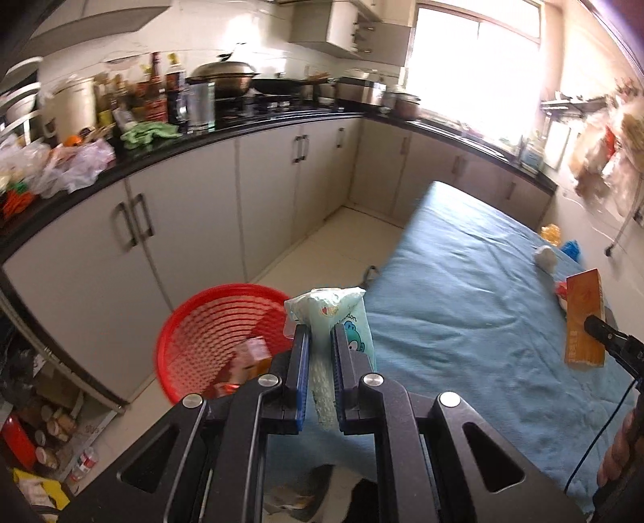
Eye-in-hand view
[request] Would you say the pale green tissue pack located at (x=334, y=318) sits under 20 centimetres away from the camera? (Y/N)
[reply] Y.
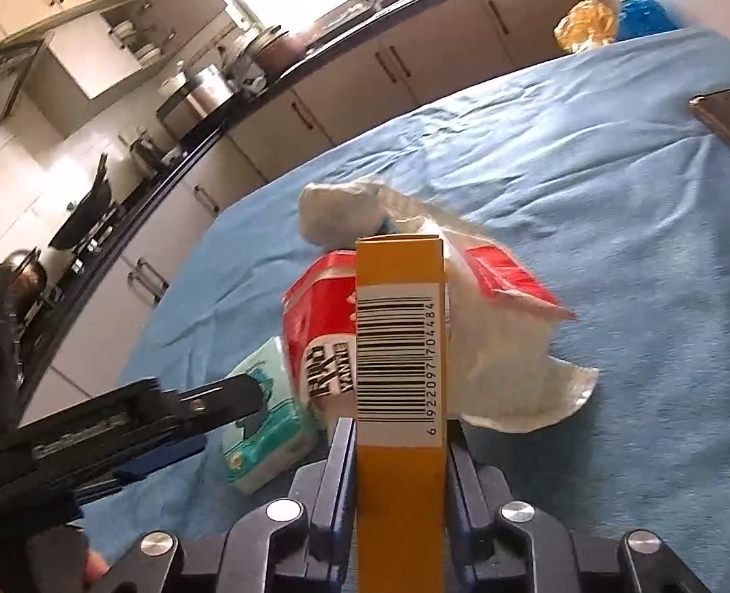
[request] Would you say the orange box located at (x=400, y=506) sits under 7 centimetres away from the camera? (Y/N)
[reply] N.
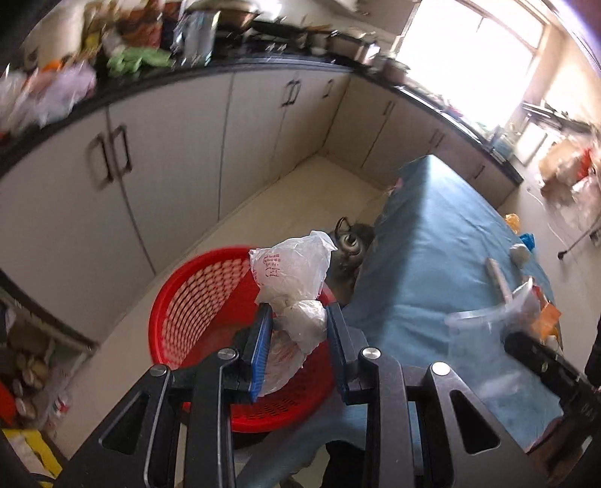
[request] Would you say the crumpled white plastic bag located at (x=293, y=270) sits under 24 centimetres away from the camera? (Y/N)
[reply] Y.
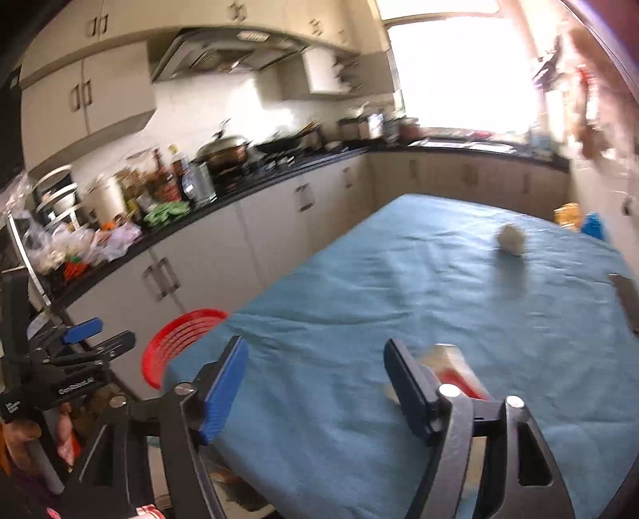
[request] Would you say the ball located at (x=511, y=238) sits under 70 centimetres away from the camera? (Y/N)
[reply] Y.
